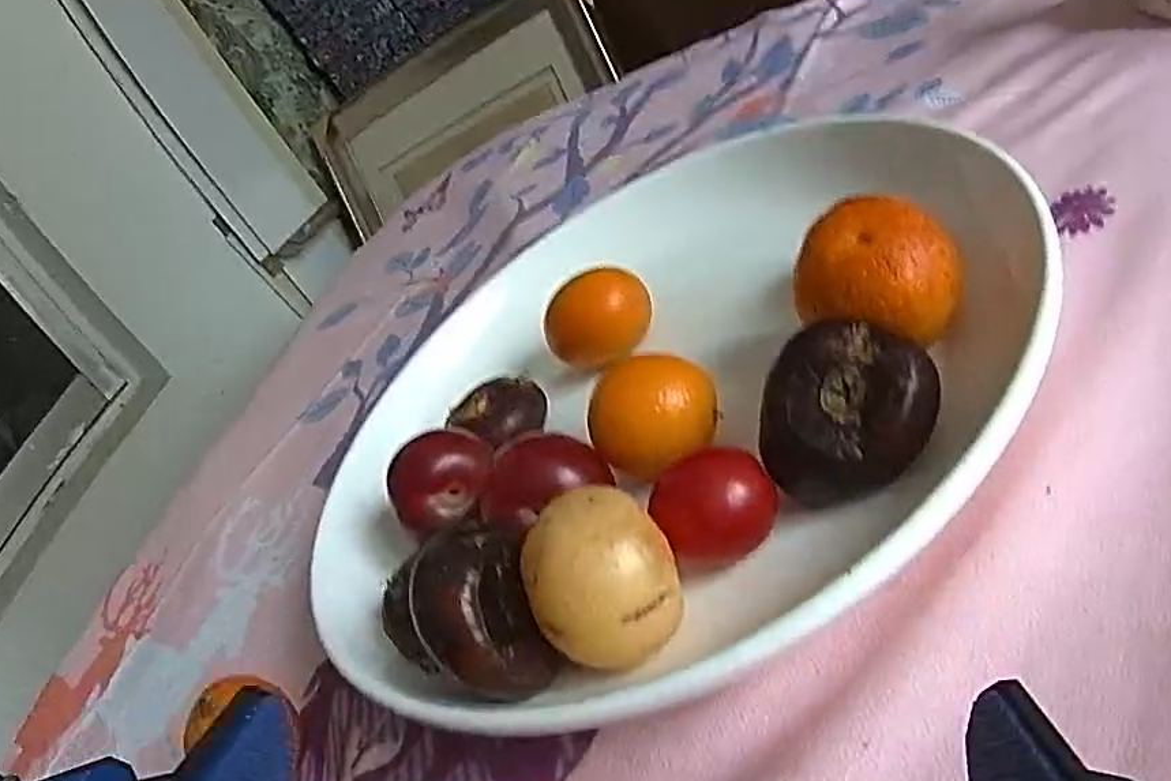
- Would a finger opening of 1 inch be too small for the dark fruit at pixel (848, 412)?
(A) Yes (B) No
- (A) Yes
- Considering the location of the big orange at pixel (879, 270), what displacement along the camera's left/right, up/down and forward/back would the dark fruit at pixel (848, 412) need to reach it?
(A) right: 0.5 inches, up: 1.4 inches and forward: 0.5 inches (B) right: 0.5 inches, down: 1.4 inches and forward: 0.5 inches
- (A) right: 0.5 inches, up: 1.4 inches and forward: 0.5 inches
